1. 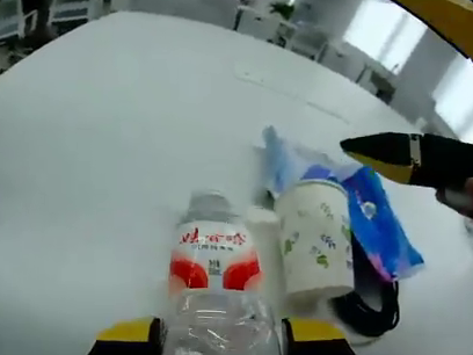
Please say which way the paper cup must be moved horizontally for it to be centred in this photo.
left
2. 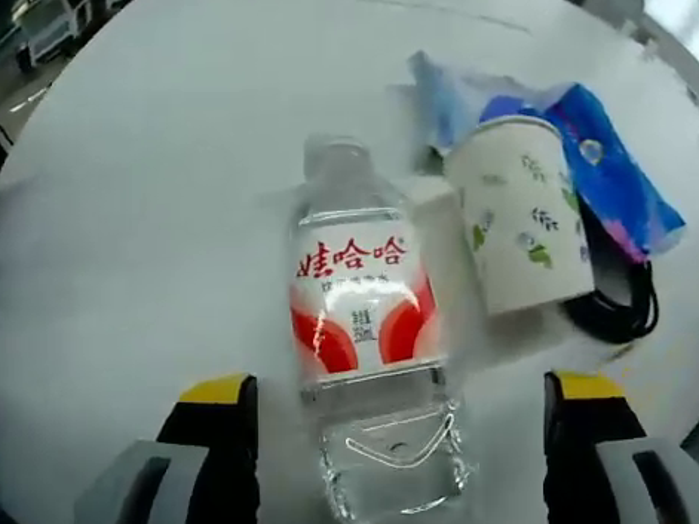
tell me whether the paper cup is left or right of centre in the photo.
right
